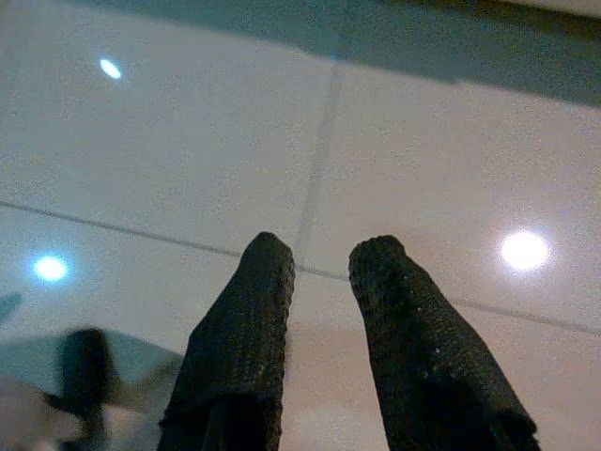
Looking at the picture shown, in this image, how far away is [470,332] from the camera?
6.7 cm

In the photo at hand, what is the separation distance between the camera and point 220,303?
0.237 ft

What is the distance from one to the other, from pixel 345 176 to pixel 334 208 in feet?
0.20

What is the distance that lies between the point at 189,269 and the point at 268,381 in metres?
0.59

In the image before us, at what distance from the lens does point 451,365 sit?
0.06 meters

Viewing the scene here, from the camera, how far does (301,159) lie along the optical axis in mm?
665

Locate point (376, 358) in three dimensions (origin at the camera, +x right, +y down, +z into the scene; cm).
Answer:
(1.6, 2.9, 8.1)

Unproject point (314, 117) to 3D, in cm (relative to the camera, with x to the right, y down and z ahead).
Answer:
(2.4, -18.8, 67.8)

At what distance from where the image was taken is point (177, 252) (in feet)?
2.06

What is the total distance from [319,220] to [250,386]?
59.1 centimetres

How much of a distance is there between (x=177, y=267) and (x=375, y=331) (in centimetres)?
58.3

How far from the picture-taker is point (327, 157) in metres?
0.67

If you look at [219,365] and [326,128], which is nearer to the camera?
[219,365]

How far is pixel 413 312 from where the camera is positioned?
70mm

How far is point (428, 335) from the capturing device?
0.07 metres

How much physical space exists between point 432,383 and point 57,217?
2.381ft

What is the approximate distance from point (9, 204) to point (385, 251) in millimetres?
754

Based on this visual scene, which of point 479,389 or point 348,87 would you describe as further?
point 348,87

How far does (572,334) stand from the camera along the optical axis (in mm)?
633

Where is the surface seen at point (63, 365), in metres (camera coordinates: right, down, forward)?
(-0.371, 0.222, 0.589)

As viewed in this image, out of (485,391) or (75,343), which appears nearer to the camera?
(485,391)
